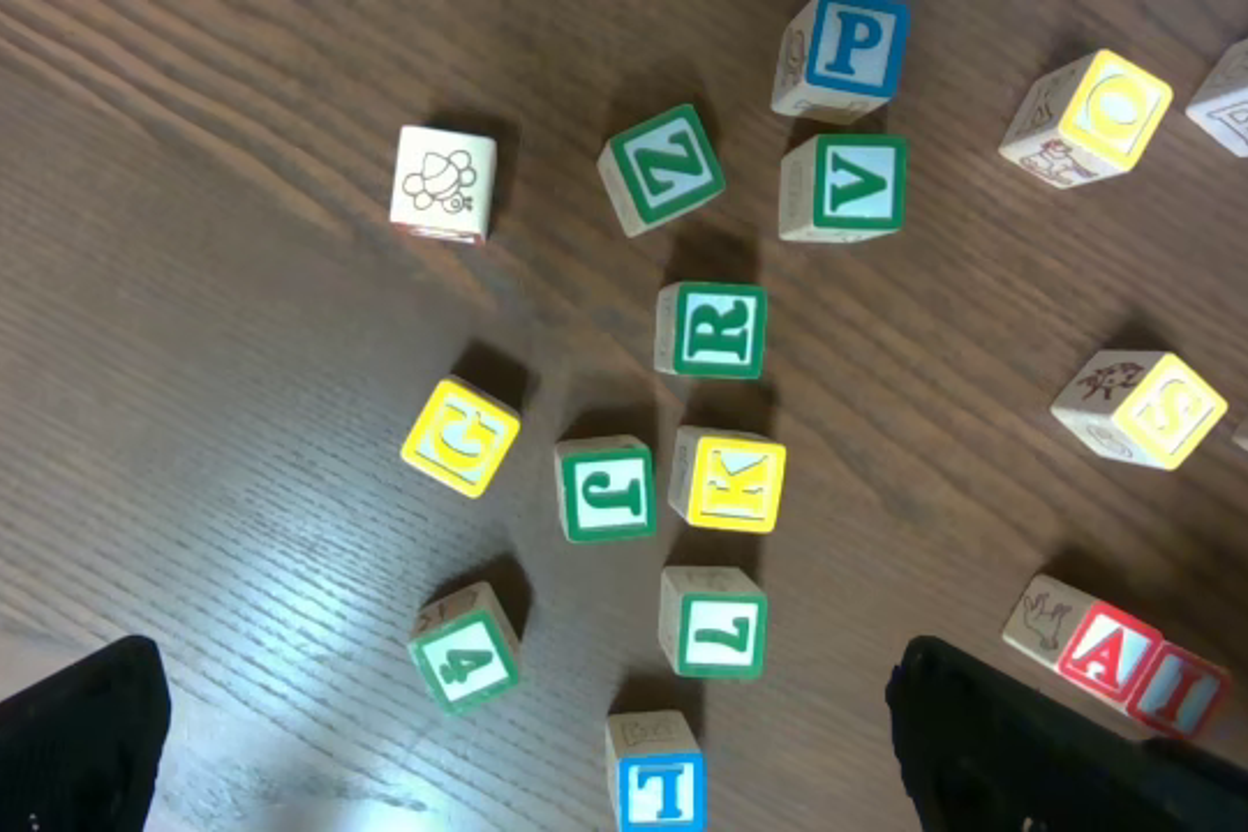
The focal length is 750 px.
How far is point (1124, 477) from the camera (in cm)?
28.4
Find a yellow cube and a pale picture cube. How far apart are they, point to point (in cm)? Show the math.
Yellow cube: pixel (463, 431), depth ≈ 24.6 cm
Pale picture cube: pixel (449, 160), depth ≈ 23.6 cm
Offset across the image ≈ 8.5 cm
Depth offset = 24.6 − 23.6 = 1.0 cm
Total distance = √(offset across the image² + depth offset²) = √(8.5² + 1.0²) = 8.6 cm
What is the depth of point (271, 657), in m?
0.281
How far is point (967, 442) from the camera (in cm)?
28.1
